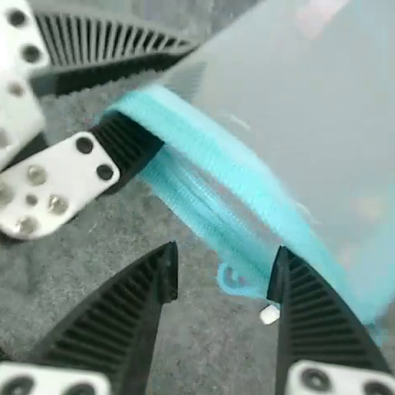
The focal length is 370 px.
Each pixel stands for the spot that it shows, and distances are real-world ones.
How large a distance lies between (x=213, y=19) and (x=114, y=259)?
0.18 meters

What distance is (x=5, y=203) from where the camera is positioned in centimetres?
11.8

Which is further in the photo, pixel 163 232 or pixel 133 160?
pixel 163 232

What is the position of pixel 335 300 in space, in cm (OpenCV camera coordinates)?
(3.8, 2.8, 10.0)

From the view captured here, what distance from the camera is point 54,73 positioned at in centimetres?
13.9

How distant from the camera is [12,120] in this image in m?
0.12

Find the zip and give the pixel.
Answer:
[212, 176]

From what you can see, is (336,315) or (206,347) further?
(206,347)

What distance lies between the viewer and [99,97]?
0.25 m

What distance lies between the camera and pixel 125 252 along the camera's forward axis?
0.879ft

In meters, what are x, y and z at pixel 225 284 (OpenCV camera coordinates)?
(0.021, 0.063, 0.270)

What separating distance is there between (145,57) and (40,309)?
0.657 ft

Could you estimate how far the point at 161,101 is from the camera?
151mm

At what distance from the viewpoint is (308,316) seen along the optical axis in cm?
9.4

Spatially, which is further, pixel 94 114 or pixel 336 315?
pixel 94 114

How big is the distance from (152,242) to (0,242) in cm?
15.0

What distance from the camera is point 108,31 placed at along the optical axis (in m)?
0.15

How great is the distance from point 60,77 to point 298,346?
124 mm
